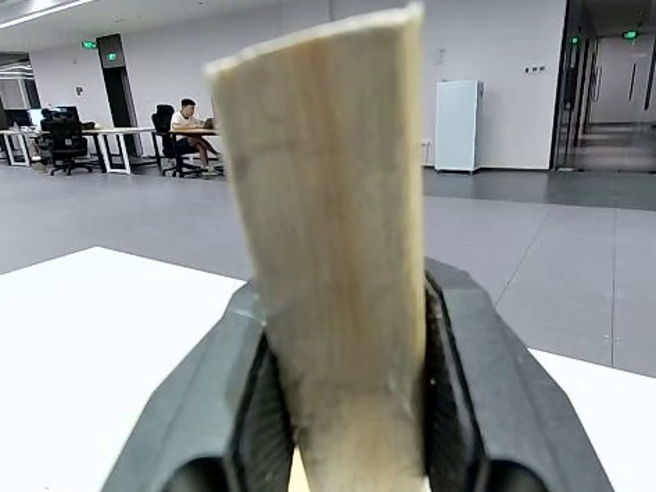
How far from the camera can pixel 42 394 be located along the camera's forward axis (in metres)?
0.405

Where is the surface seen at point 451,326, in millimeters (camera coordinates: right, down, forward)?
(19, 13, 65)

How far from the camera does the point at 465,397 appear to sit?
0.056 m

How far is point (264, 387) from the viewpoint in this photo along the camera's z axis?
0.207 feet

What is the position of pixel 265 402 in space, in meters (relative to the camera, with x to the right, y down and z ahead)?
(-0.009, 0.023, 0.064)

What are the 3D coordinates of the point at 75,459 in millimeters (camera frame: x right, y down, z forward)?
(-181, 154, 322)

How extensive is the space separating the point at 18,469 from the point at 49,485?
37 millimetres

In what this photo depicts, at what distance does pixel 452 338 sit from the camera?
6.3 cm

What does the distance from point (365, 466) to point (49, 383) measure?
17.59 inches

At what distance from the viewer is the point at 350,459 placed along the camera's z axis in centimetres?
7.4

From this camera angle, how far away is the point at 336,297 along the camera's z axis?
0.061 metres

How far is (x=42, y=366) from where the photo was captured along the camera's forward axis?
1.473ft

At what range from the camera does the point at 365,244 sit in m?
0.057

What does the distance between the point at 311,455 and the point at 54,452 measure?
343mm

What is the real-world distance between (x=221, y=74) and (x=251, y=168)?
0.012 metres

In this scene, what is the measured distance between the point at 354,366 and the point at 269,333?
14mm

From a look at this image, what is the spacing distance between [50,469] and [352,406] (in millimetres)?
343

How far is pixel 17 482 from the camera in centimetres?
30.4
